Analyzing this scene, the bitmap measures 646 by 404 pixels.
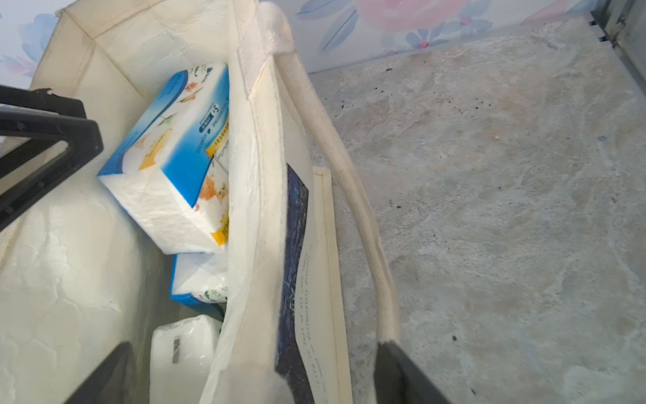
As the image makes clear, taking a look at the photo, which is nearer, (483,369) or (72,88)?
(72,88)

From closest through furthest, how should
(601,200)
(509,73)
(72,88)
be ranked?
(72,88), (601,200), (509,73)

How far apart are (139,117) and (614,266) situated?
43.7 centimetres

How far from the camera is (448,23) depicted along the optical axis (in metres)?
0.510

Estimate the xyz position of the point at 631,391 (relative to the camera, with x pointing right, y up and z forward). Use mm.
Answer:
(224, -128, 315)

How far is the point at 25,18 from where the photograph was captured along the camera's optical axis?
45.1 centimetres

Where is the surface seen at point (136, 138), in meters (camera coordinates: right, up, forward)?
(-0.149, 0.047, 0.242)

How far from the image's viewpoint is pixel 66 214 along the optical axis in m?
0.210

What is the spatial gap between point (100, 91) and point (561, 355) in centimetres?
43.0

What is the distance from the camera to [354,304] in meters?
0.379

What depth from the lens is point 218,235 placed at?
0.247 m

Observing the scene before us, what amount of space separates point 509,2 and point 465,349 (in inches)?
16.65

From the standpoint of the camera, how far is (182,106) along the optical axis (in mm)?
251

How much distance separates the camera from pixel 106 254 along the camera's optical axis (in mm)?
229

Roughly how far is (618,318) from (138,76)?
1.476 feet

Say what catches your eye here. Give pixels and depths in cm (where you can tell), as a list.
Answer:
- rope handle (353, 206)
- blue-and-white tissue pack (176, 160): 21.7 cm

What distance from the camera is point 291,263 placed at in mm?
137

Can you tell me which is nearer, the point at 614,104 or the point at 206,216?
the point at 206,216
